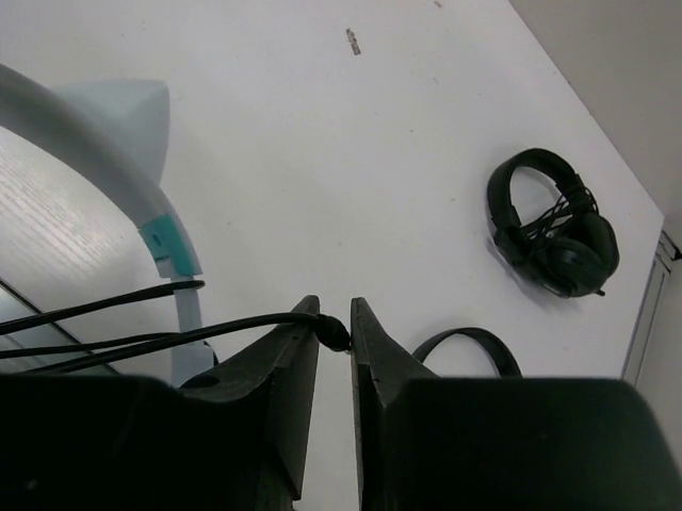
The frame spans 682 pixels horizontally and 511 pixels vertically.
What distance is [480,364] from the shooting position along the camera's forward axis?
0.442 meters

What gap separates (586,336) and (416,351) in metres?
0.284

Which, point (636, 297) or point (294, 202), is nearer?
point (294, 202)

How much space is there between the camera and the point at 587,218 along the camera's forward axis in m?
0.507

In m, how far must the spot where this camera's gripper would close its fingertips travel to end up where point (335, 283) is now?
0.232

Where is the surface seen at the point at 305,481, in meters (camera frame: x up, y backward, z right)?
(-0.184, -0.333, -0.036)

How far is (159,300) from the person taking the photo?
309mm

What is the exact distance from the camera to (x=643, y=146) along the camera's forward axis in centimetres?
66.2

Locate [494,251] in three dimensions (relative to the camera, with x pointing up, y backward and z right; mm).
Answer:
(1, -492, 170)

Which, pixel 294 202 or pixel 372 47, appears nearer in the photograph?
pixel 294 202

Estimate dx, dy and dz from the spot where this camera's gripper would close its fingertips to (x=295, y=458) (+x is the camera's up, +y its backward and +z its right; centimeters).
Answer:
(-2.7, 5.7, -0.6)

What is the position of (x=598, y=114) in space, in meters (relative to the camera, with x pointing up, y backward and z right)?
(0.222, -0.665, 0.398)

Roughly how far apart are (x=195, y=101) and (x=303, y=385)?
0.321 meters

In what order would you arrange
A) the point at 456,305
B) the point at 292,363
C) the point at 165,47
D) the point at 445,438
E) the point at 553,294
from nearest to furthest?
the point at 445,438, the point at 292,363, the point at 165,47, the point at 456,305, the point at 553,294

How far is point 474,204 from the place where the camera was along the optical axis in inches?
19.36

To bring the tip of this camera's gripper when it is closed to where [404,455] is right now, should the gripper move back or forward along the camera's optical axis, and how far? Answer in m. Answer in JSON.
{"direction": "back", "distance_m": 0.116}

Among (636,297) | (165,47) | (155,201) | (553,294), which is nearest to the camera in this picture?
(155,201)

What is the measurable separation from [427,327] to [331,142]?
0.208 meters

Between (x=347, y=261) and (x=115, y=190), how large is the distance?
0.269 m

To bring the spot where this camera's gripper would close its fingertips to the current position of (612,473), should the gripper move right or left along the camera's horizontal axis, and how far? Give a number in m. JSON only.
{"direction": "right", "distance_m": 0.024}

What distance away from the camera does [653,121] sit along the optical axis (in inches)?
24.76

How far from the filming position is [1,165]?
0.915 feet

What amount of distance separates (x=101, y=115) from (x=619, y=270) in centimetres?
68.3

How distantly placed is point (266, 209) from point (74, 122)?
0.786 ft

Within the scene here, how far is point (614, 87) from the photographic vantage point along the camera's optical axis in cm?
62.6

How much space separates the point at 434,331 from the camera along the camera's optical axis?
425 mm

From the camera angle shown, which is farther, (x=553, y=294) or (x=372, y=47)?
(x=553, y=294)
